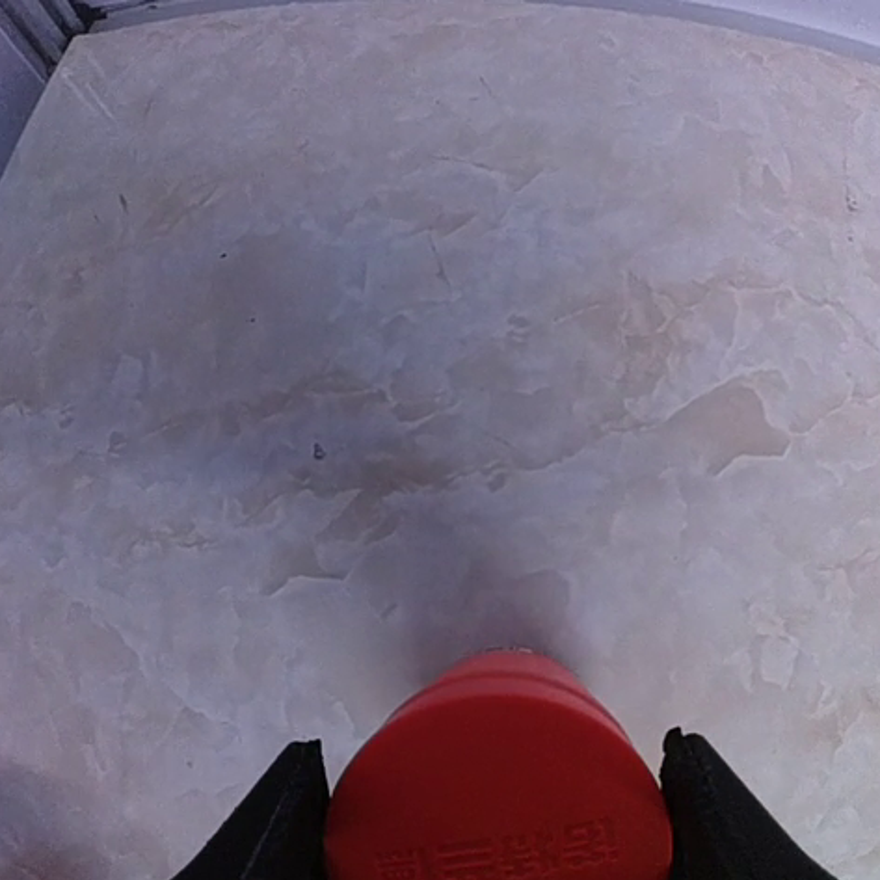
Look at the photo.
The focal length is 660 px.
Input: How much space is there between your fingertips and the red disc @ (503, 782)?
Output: 2.2 cm
